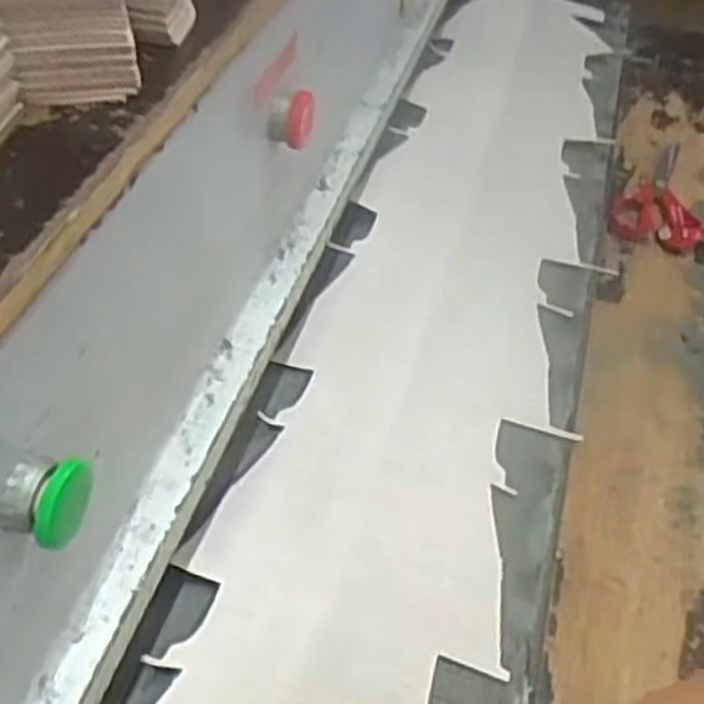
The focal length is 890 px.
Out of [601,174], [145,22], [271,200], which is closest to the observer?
[145,22]

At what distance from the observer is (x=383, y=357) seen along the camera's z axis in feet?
2.53

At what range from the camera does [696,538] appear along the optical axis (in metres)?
0.66

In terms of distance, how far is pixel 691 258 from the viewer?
0.88 m

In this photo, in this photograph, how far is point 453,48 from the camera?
1133 millimetres

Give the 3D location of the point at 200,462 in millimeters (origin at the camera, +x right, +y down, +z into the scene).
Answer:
(-93, 67, 546)

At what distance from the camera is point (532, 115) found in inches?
43.29

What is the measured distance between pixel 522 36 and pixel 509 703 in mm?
876

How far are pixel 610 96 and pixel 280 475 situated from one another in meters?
0.69

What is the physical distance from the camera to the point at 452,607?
59.6cm

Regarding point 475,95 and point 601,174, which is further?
point 475,95

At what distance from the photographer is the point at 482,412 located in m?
0.74

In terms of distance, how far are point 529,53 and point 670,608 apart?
775 mm

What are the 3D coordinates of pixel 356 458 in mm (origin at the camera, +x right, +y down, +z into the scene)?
(3, 81, 683)

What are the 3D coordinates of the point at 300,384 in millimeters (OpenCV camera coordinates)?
(-43, 27, 742)

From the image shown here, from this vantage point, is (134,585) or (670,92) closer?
(134,585)

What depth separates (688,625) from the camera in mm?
603

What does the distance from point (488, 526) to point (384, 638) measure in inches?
4.70

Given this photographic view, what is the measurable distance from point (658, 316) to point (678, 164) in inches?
10.53

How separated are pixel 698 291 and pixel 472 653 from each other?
1.460 ft

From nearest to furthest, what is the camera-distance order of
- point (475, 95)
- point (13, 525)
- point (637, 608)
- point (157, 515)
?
point (13, 525) → point (157, 515) → point (637, 608) → point (475, 95)

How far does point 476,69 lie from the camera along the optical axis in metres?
1.12

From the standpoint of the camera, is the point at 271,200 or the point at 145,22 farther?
the point at 271,200
